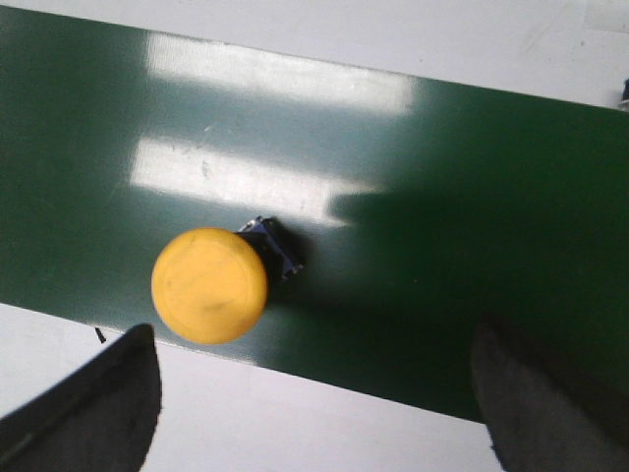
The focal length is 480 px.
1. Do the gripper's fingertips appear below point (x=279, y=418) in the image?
no
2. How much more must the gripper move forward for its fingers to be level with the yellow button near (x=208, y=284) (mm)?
30 mm
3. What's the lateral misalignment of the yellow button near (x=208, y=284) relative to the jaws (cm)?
left: 3.3 cm
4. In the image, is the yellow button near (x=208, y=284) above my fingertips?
yes
